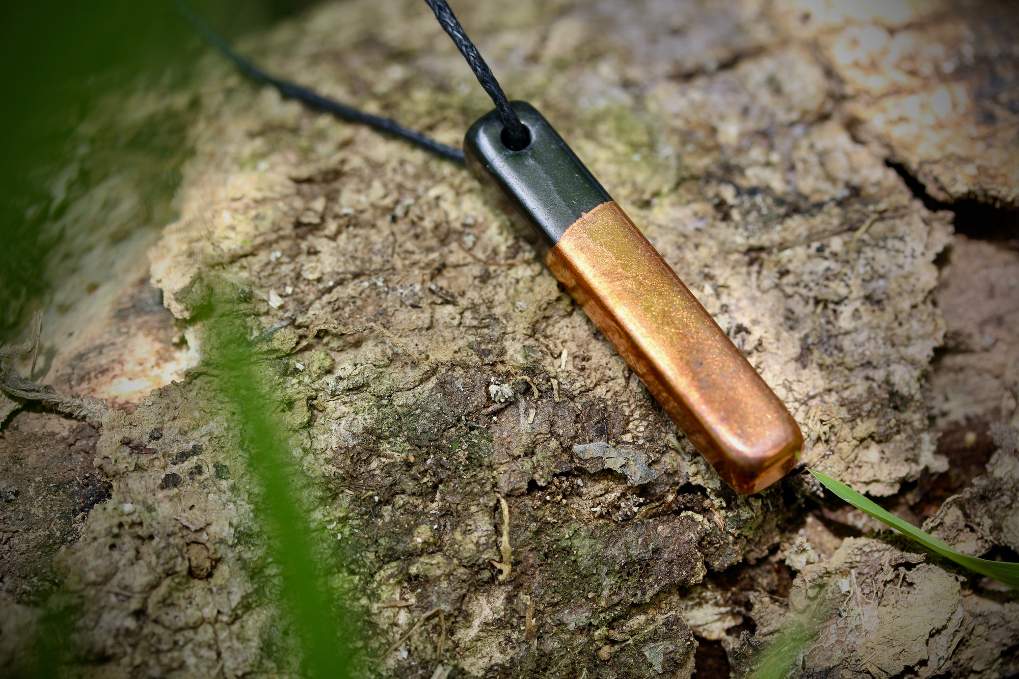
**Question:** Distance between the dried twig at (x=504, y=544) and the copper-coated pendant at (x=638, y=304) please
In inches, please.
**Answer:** 1in

